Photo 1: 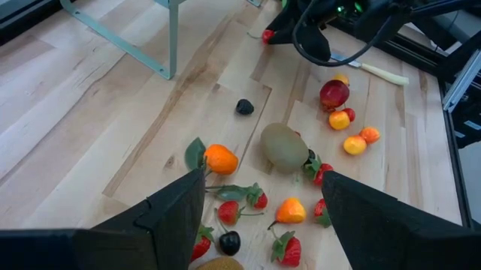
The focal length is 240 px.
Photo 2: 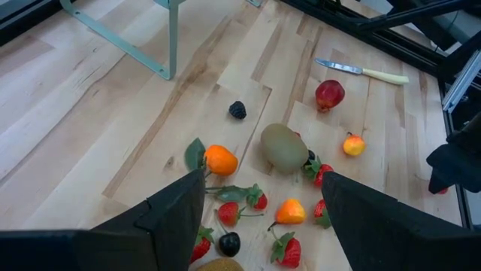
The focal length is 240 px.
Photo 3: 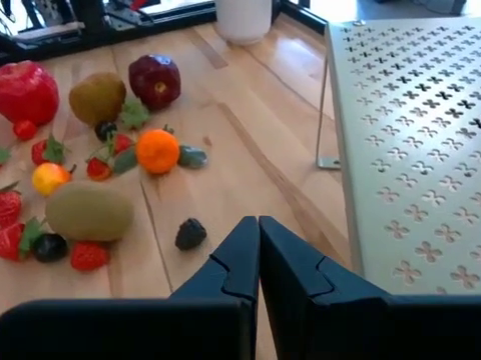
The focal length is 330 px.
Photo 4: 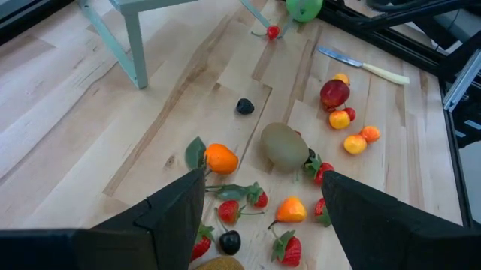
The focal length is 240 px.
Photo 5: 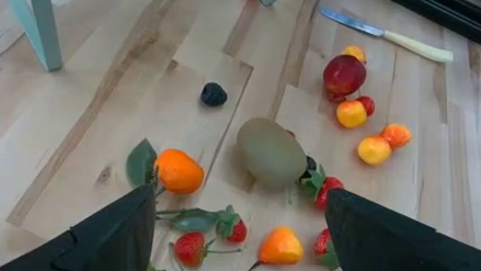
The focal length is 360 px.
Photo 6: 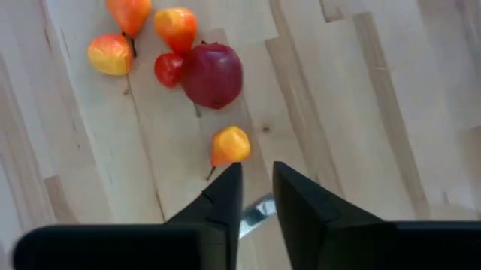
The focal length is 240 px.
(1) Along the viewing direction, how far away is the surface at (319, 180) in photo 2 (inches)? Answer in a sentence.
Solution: The camera sees the surface at (319, 180) in photo 2 at a depth of 13.1 inches.
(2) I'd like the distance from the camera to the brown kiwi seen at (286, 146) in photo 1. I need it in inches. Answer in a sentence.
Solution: The scene depth at the brown kiwi seen at (286, 146) in photo 1 is 12.6 inches.
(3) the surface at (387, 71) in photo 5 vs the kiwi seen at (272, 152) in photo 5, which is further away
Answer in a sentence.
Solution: Of the surface at (387, 71) in photo 5 and the kiwi seen at (272, 152) in photo 5, the more distant from the viewpoint is the surface at (387, 71) in photo 5.
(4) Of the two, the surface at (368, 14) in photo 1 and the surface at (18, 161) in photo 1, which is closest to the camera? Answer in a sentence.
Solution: Between the surface at (18, 161) in photo 1 and the surface at (368, 14) in photo 1, the nearer to the camera turns out to be the surface at (18, 161) in photo 1.
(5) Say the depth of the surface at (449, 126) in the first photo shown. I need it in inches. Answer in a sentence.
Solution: The camera sees the surface at (449, 126) in the first photo shown at a depth of 19.6 inches.
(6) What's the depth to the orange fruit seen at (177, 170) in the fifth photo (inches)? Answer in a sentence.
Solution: The orange fruit seen at (177, 170) in the fifth photo has a depth from the camera of 11.1 inches.
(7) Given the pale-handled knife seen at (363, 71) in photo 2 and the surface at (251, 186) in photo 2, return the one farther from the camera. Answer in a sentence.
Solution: Comparing the surface at (251, 186) in photo 2 and the pale-handled knife seen at (363, 71) in photo 2, the more distant object is the pale-handled knife seen at (363, 71) in photo 2.
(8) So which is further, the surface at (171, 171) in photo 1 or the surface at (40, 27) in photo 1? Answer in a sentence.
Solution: Checking the surface at (171, 171) in photo 1 against the surface at (40, 27) in photo 1, the farther from the camera turns out to be the surface at (40, 27) in photo 1.
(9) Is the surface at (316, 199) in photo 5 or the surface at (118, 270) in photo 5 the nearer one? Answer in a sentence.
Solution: Depth-wise, of the surface at (316, 199) in photo 5 and the surface at (118, 270) in photo 5, the nearer is the surface at (118, 270) in photo 5.
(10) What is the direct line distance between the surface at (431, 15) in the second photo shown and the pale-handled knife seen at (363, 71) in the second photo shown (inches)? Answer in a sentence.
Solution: The vector from the surface at (431, 15) in the second photo shown to the pale-handled knife seen at (363, 71) in the second photo shown has a length of 6.9 inches.
